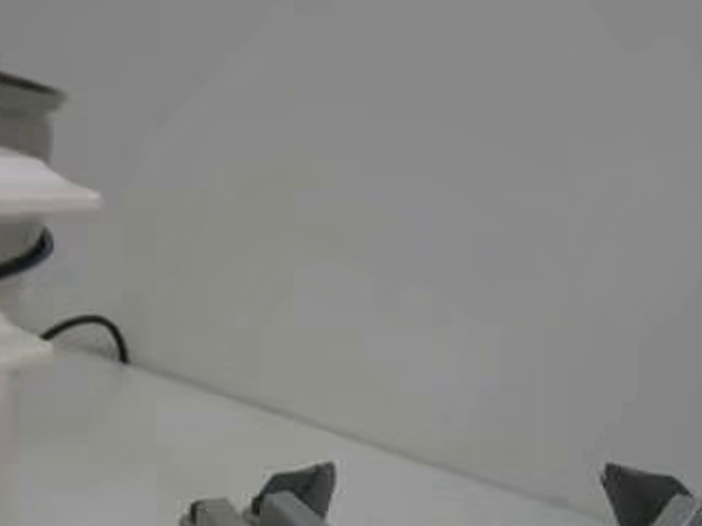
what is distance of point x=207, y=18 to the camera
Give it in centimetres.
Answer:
roughly 58.1 cm
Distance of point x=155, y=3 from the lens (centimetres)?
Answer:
roughly 59.6 cm
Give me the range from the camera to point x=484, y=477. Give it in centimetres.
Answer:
roughly 53.5 cm
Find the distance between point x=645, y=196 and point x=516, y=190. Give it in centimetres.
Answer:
roughly 8.9 cm
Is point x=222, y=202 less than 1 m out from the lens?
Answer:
yes
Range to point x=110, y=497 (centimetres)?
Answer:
roughly 42.8 cm
